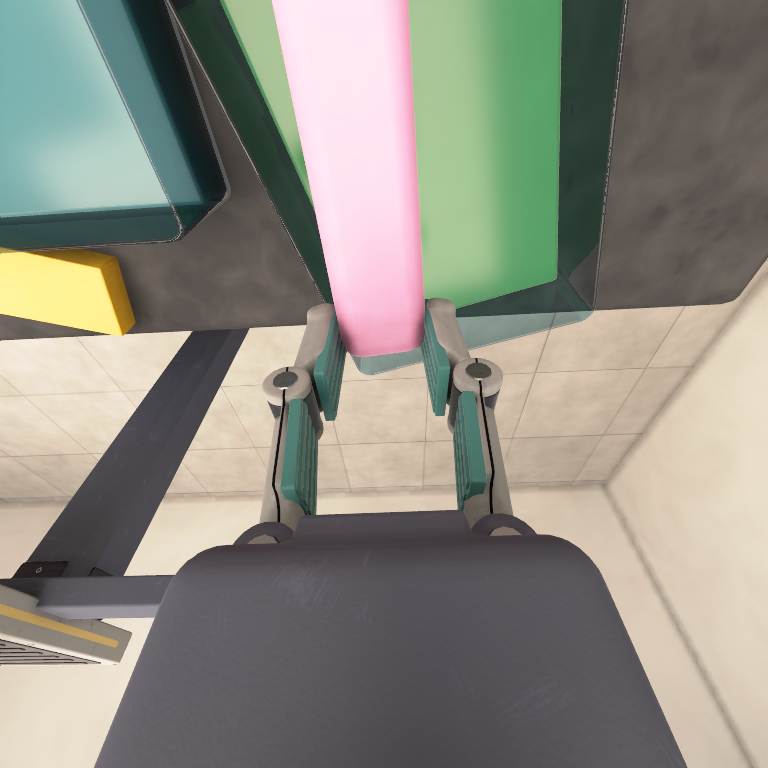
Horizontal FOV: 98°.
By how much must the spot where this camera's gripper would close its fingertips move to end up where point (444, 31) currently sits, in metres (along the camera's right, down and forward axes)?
(0.036, -0.191, 0.060)

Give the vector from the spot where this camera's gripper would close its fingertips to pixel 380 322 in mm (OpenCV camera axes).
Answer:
(-1, -8, -10)

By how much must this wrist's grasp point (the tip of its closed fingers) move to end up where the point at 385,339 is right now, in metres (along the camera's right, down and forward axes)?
(0.001, -0.002, -0.006)

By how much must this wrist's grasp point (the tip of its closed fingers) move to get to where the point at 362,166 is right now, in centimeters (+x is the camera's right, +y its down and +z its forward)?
(-0.6, -4.9, -3.7)

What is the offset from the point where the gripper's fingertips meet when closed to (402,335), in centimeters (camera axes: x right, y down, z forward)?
(0.8, -0.3, -0.7)

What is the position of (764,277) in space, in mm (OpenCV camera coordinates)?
(1264, -354, 1107)

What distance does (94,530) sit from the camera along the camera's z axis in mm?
415

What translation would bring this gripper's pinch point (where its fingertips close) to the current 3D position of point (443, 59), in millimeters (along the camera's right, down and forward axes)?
(37, -182, 68)

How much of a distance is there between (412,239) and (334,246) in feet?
0.086

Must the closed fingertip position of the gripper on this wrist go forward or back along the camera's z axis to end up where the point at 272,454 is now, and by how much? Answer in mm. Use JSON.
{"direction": "back", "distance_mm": 42}

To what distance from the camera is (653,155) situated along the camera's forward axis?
27.4 cm

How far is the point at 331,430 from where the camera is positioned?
65.56 inches

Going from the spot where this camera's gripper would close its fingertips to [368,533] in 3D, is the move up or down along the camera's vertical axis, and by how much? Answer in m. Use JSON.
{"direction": "down", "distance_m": 0.042}

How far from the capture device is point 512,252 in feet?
0.935

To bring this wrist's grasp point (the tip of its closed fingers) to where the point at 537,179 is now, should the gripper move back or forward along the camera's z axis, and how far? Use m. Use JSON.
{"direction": "forward", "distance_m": 0.112}

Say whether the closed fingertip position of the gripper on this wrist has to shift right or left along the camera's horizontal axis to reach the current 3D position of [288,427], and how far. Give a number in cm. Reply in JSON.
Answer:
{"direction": "left", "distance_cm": 2.5}

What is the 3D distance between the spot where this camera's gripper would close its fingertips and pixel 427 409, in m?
1.445

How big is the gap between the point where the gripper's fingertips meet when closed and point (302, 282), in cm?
24.8

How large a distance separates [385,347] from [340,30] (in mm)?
89

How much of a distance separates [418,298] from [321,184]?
0.159 ft
